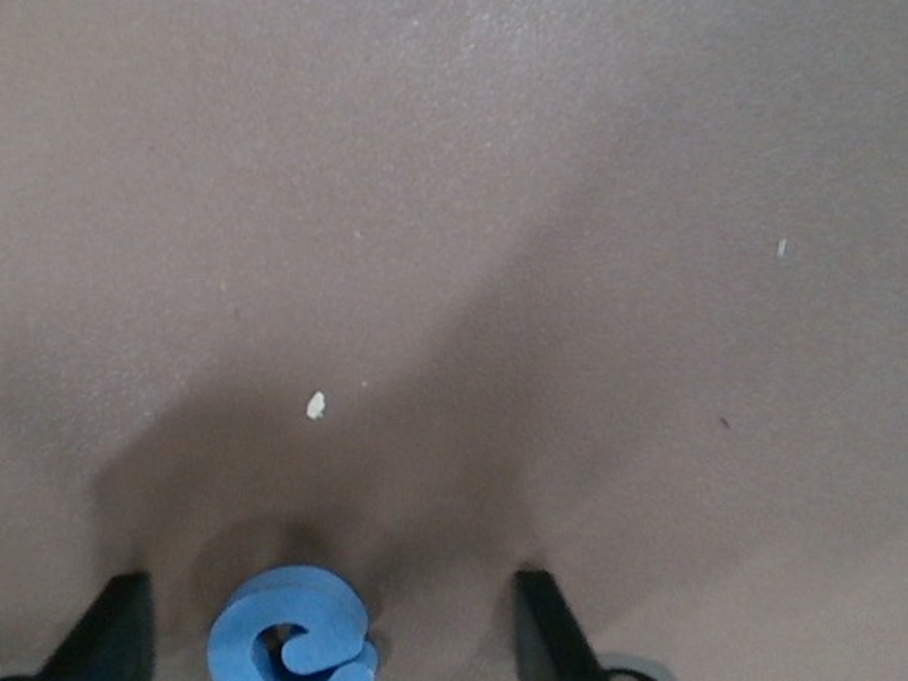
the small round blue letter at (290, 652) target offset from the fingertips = Left 7 mm, down 2 mm, back 19 mm
